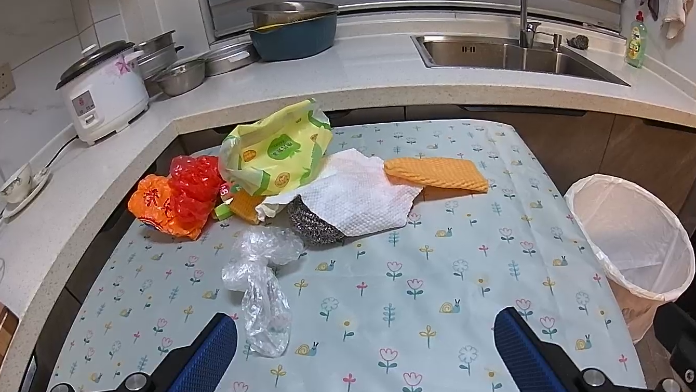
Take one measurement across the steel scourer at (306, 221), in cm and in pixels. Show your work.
Real span ≈ 6.4 cm
Edge pixels: (287, 205), (331, 243)
Apparent span = √((331 − 287)² + (243 − 205)²) = 58 px
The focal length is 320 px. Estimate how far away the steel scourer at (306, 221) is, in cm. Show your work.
Depth = focal length × real span ÷ apparent span = 320 × 6.4 ÷ 58 = 35.3 cm
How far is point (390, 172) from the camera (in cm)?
38.2
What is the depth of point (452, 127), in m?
0.55
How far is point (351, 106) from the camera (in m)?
0.58
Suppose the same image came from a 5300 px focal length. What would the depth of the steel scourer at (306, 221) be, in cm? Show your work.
Depth = focal length × real span ÷ apparent span = 5300 × 6.4 ÷ 58 = 584.8 cm
